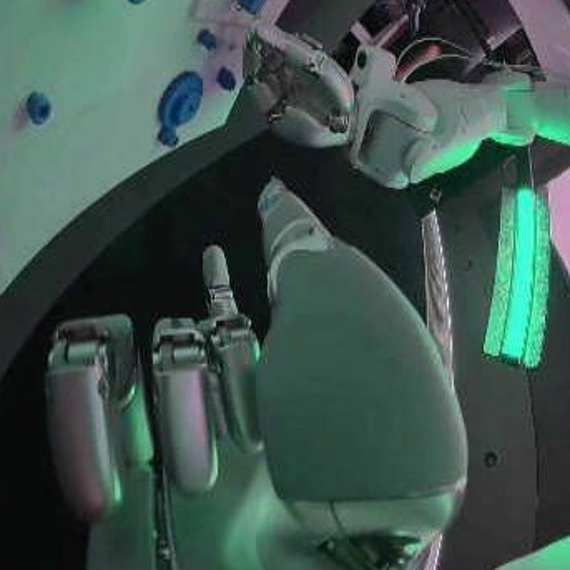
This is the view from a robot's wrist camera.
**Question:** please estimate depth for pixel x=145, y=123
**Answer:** 0.19 m

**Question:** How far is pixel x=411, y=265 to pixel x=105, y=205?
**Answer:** 2.00 m

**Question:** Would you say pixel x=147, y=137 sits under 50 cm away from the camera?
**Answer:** yes

